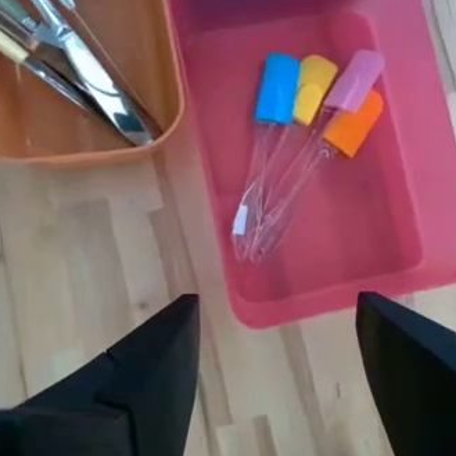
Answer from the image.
the pink tray @ column 412, row 201 left/right from fingers: Right by 5 in
forward gap from the gripper tips along the tool axis to the pink tray @ column 412, row 201: 11 in
